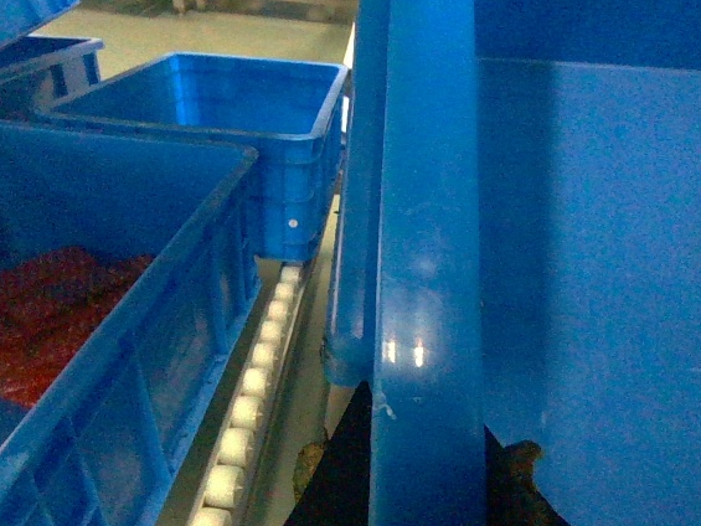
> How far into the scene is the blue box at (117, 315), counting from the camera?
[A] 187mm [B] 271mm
B
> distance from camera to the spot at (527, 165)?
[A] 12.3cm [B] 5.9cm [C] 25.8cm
C
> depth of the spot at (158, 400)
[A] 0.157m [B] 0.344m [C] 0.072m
B
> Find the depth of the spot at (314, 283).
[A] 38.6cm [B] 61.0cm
B
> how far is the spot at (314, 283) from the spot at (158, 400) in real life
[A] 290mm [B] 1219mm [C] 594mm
A
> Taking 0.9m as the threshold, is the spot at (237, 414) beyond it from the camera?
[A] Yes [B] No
B
